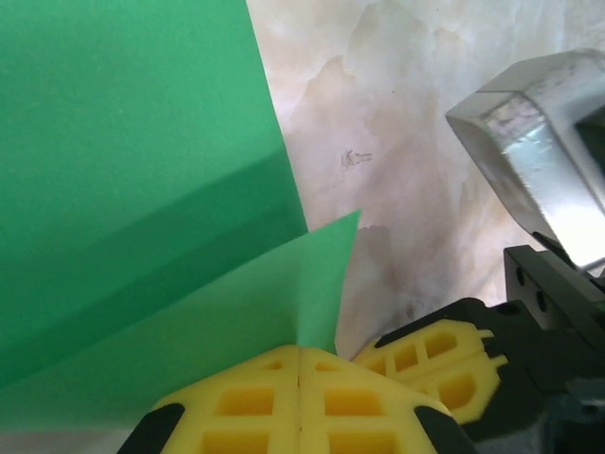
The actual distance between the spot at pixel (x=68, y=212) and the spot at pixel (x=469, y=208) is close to 0.161 m.
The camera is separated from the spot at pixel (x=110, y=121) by 0.075 m.
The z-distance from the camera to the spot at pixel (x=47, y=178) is 0.070 m.
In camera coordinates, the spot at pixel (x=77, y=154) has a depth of 0.073 m.
